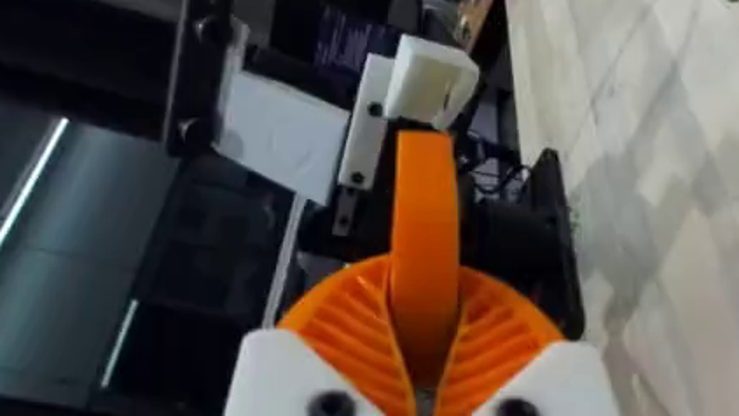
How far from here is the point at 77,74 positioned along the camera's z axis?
3124 mm

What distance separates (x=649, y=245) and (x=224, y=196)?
324.0cm

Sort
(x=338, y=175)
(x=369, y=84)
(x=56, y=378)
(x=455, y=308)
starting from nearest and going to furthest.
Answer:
(x=455, y=308)
(x=369, y=84)
(x=338, y=175)
(x=56, y=378)

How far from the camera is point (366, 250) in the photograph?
0.381 metres

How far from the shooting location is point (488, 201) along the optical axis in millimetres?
507

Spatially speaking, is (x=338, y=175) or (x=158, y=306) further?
(x=158, y=306)

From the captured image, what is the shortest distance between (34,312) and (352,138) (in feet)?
9.711

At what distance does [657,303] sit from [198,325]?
291.9cm

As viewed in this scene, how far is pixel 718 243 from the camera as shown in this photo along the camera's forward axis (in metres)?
0.320

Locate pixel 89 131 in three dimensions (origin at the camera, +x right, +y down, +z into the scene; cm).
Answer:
(-144.8, -39.3, 344.3)

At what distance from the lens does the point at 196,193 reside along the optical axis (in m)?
3.441

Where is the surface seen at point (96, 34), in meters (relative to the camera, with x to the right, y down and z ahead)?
(-1.347, -0.861, 3.299)

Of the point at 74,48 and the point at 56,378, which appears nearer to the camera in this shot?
the point at 56,378

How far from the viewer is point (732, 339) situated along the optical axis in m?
0.292

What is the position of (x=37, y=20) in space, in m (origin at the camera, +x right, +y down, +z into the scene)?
(-1.611, -0.913, 3.257)

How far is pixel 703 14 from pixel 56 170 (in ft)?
11.084

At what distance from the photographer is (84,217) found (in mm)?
3182

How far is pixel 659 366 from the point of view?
343 mm

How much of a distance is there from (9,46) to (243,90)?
3.223 meters

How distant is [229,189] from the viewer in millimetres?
3510

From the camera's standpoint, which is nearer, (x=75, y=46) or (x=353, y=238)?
(x=353, y=238)

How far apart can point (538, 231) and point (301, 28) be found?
1.765 m

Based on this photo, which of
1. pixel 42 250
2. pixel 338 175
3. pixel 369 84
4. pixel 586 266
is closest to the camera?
pixel 369 84
